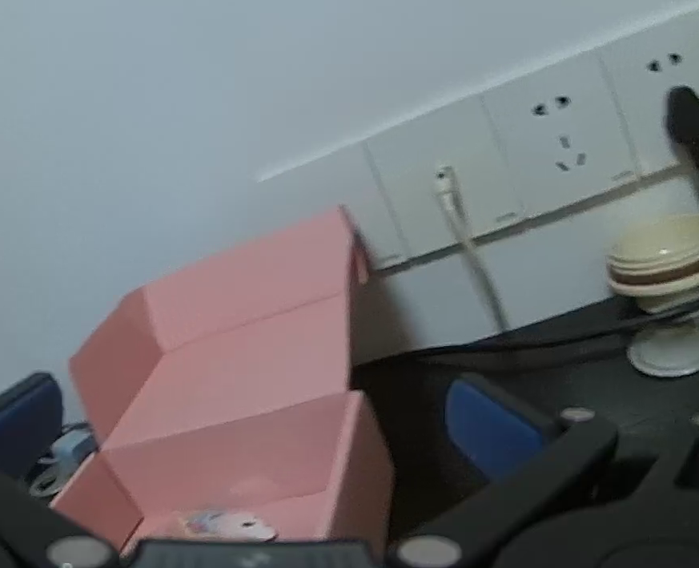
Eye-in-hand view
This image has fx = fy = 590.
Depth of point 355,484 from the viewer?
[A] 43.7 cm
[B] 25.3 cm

B

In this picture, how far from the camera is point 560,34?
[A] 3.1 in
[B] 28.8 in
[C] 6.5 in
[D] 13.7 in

D

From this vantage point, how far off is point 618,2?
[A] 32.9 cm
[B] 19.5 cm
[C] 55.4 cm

A

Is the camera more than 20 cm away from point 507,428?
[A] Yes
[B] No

B

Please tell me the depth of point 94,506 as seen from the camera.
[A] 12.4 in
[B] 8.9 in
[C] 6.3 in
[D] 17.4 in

A

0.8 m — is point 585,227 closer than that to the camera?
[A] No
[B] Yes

B

